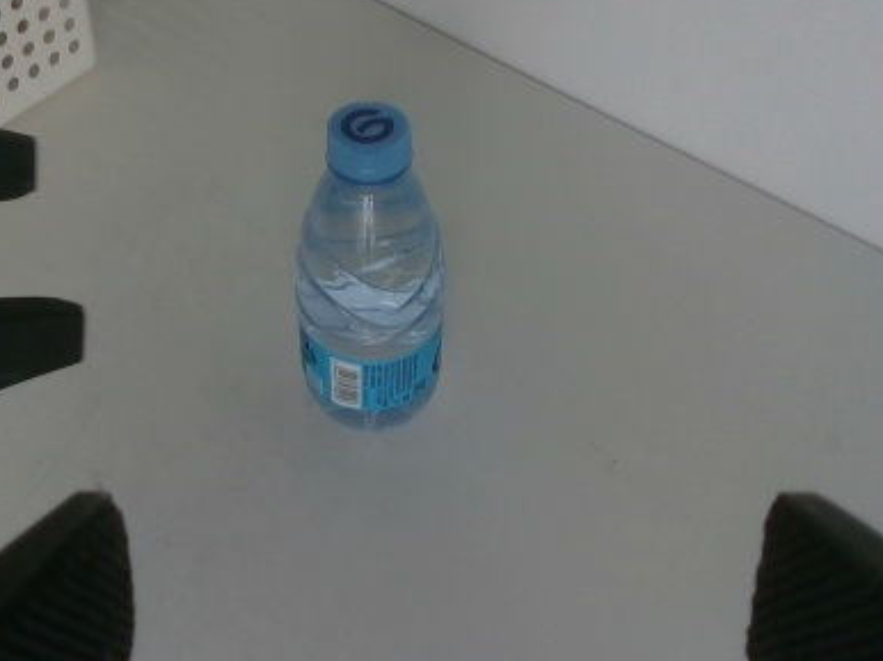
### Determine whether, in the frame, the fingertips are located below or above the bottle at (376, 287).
In the frame, the fingertips are below the bottle at (376, 287).

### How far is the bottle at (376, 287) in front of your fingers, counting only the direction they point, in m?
The fingertips would come level with the bottle at (376, 287) after a forward move of 0.282 meters.

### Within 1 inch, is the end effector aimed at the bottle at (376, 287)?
no

